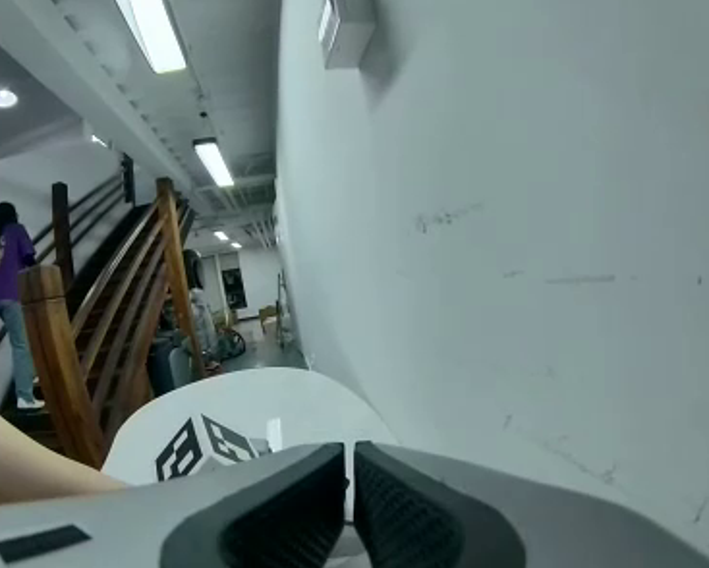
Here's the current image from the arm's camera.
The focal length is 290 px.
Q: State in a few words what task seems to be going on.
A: handling something at a small white table with a gripper
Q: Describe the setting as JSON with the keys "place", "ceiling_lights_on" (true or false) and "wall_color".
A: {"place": "indoor hallway with a staircase", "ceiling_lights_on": true, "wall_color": "white"}
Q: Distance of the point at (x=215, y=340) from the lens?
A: About 368.4 cm from the camera.
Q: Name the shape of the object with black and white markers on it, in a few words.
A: a cube
